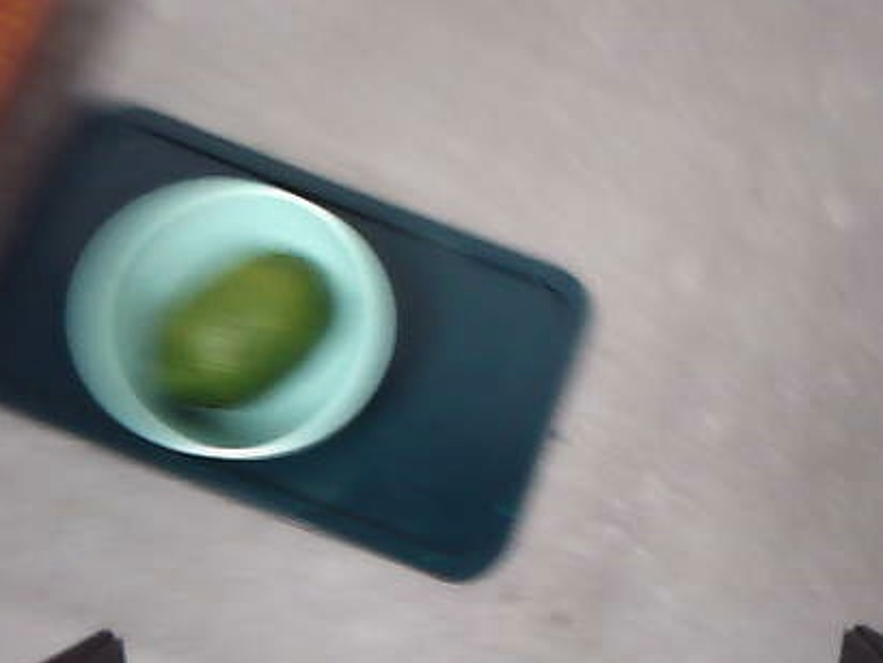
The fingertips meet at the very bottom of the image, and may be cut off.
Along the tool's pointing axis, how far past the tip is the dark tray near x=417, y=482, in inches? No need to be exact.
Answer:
12 inches
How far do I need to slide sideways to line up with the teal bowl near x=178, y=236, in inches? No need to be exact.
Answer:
left 5 inches
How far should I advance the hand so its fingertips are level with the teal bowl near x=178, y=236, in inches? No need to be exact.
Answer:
12 inches
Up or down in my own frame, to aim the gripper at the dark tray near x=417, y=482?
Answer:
down
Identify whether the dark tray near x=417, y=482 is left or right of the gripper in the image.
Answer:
left
